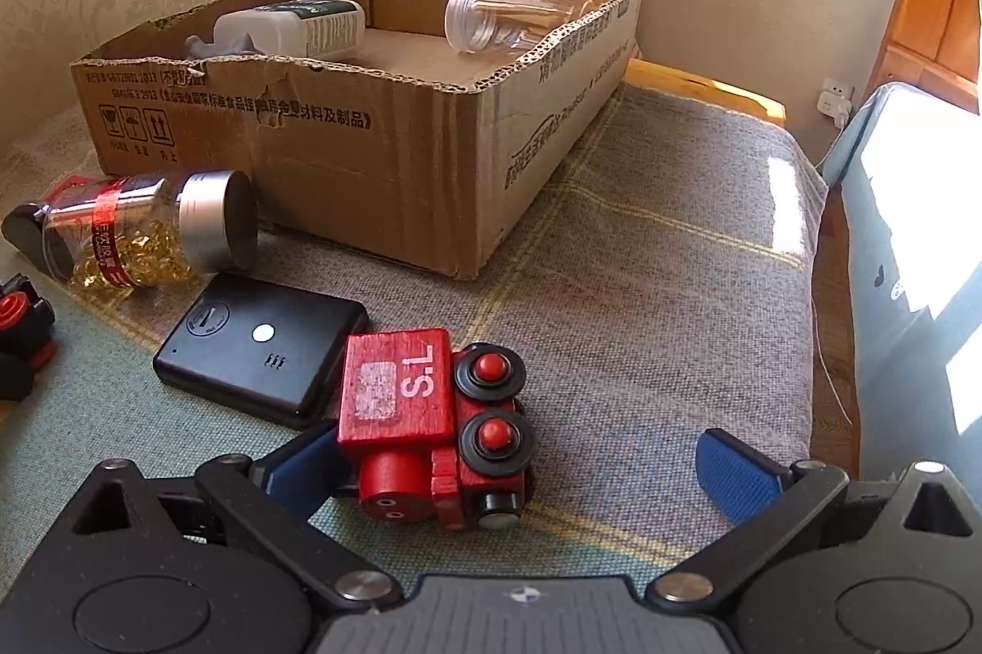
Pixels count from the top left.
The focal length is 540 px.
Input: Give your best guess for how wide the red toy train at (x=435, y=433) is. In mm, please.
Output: Roughly 46 millimeters
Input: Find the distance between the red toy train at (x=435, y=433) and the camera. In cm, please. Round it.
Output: Roughly 12 centimeters
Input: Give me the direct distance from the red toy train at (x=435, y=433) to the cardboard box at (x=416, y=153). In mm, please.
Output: Roughly 88 millimeters
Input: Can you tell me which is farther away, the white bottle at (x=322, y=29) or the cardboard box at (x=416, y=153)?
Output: The white bottle
